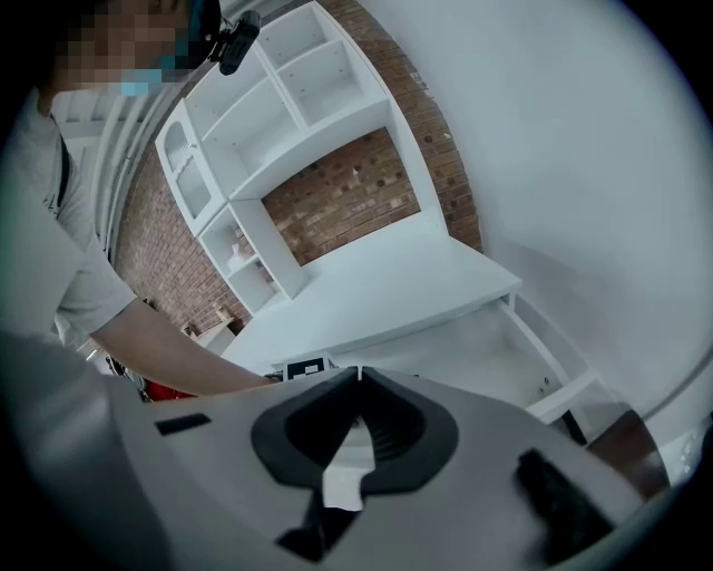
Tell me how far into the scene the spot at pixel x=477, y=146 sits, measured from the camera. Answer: 50.2 centimetres.
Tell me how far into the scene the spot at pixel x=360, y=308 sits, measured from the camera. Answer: 42.8 centimetres.
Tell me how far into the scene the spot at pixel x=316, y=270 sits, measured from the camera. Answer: 91.5 centimetres.
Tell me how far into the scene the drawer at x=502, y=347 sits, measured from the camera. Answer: 26.5 centimetres.
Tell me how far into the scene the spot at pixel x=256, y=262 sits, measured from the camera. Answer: 96.0 centimetres.
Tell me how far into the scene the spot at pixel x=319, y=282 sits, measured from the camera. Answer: 77.9 centimetres.
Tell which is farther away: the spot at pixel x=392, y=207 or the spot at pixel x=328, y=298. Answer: It's the spot at pixel x=392, y=207.
